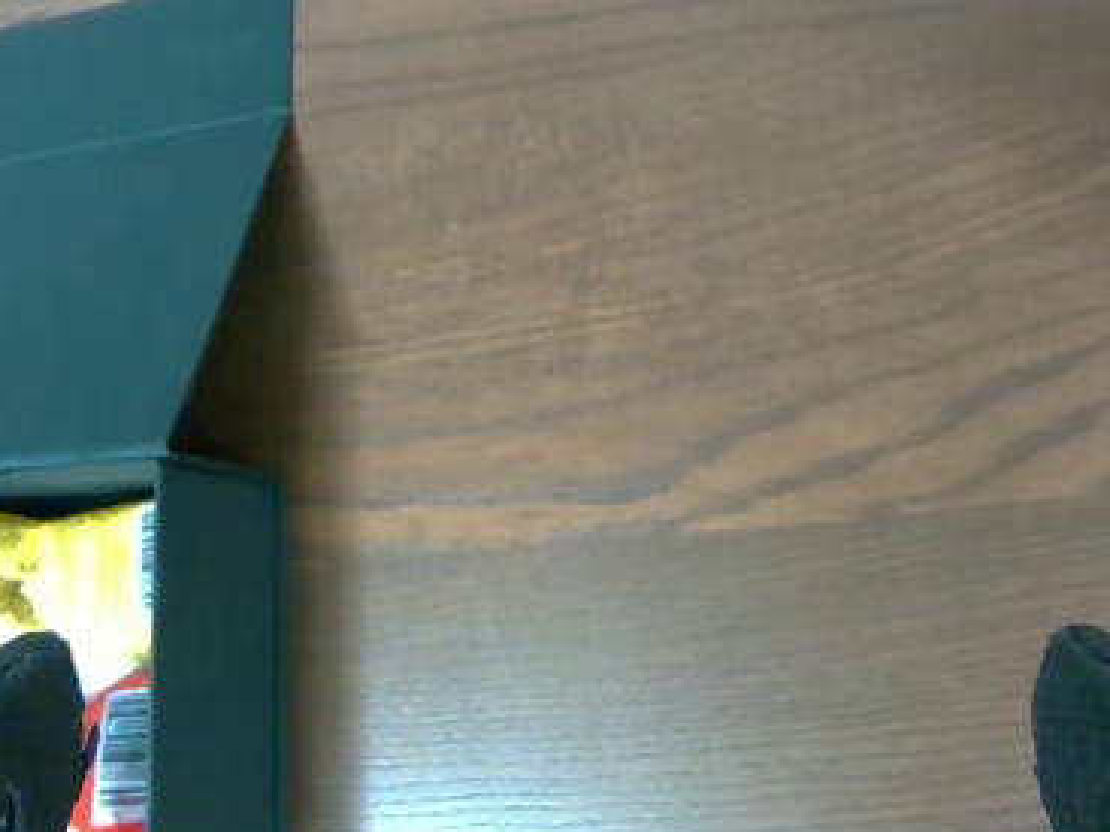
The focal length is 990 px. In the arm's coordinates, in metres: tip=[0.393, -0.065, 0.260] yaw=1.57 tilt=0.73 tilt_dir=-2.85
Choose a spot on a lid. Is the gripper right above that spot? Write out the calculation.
Lid: at (4, 352)
Where the gripper would land: (736, 636)
Offset right in the image ≈ -0.271 m
Offset up in the image ≈ 0.105 m
Image right, in the arm's axes = (cos(yaw), sin(yaw)) = (cos(1.57), sin(1.57)) = (0.001, 1.000)
Image up, in the arm's axes = (-sin(yaw), cos(yaw)) = (-1.000, 0.001)
Move = offset right × image right + offset up × image up = -0.271 × (0.001, 1.000) + 0.105 × (-1.000, 0.001) = (-0.105, -0.271) m
New position = tip + move = (0.393, -0.065) + (-0.105, -0.271) = (0.288, -0.336) m
Length of the move = √((-0.105)² + (-0.271)²) = 0.291 m
Lined up (within 0.02 m)? 0.291 ≥ 0.02, so no
